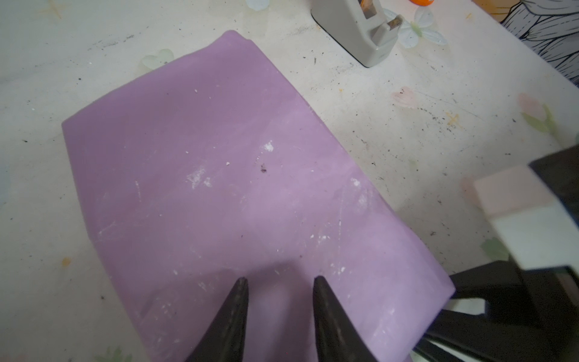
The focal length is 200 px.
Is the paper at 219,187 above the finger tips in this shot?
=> yes
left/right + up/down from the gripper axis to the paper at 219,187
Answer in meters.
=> left by 0.033 and up by 0.032
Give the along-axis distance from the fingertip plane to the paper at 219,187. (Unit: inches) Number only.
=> 1.4
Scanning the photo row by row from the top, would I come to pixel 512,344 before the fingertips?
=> no
